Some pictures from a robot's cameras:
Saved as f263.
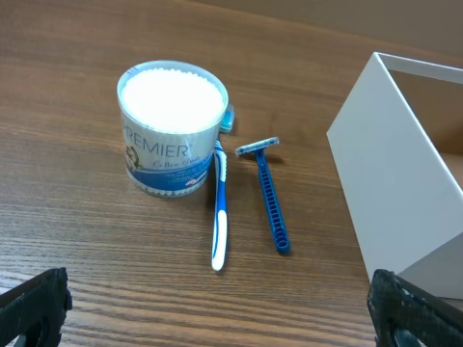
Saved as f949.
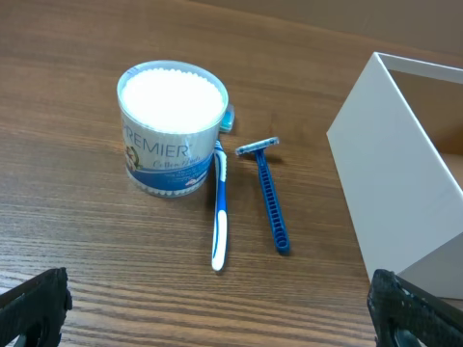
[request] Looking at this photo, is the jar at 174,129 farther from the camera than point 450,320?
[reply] yes
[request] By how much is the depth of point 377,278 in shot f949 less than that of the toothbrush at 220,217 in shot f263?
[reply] 15.2 cm
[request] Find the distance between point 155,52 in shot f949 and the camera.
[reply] 40.5 cm
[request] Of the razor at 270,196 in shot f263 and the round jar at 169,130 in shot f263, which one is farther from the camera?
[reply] the razor
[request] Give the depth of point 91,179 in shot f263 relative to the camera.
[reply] 25.7 cm
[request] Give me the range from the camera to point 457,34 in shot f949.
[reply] 58.9 cm
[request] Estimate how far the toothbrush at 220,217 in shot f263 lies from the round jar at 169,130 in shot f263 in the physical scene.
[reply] 8.1 cm
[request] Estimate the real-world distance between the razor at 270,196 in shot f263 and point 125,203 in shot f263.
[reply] 12.1 cm
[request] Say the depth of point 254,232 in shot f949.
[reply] 25.7 cm
